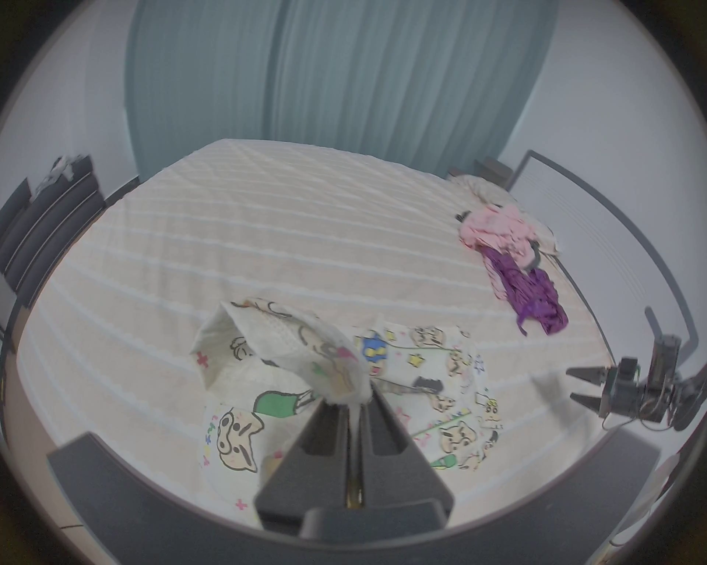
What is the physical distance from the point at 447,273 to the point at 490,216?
34.4 centimetres

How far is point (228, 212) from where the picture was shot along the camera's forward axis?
0.402m

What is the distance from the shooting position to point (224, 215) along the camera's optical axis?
0.393m

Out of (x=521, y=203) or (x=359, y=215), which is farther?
(x=521, y=203)

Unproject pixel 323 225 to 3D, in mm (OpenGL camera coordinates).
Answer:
(-67, 133, -435)

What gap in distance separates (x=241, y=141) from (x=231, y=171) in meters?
0.544

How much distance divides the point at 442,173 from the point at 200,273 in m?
1.725

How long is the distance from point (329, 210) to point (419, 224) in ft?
0.885

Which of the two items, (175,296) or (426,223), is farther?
(426,223)

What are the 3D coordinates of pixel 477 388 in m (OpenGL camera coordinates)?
(0.197, -0.167, -0.244)

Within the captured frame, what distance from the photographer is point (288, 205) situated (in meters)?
0.463

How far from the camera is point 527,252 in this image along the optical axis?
51.4 centimetres

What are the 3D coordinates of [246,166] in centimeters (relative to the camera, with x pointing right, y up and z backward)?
(-40.4, 44.3, -60.4)

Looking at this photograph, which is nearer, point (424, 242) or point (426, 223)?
point (424, 242)

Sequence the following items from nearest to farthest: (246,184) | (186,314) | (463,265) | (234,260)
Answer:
(186,314) < (234,260) < (463,265) < (246,184)

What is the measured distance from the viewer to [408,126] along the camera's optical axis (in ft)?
3.423

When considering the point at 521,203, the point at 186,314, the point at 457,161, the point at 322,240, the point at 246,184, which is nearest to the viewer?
the point at 186,314

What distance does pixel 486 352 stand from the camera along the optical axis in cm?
29.8

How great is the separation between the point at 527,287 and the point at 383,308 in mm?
438

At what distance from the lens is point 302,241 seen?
386 millimetres

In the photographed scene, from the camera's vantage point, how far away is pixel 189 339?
0.211 m

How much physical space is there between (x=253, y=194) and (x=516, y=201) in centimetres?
142.2

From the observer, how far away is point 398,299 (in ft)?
1.105
